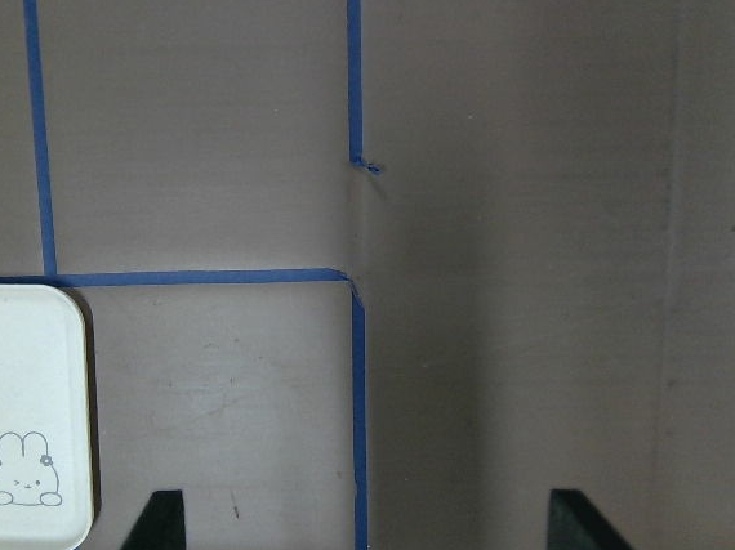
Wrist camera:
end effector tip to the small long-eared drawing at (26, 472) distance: 42 centimetres
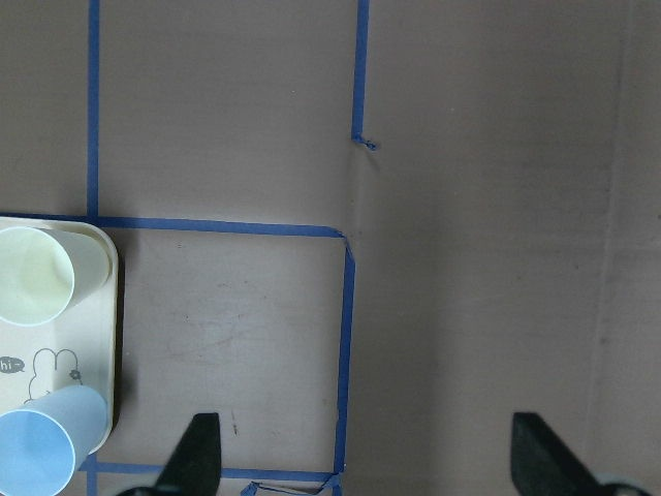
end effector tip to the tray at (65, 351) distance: 40 centimetres
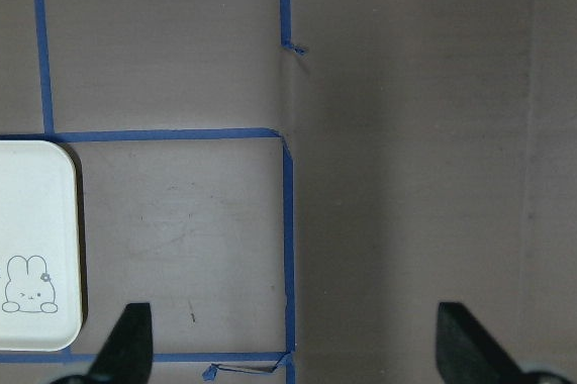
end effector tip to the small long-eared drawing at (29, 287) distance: 43 centimetres
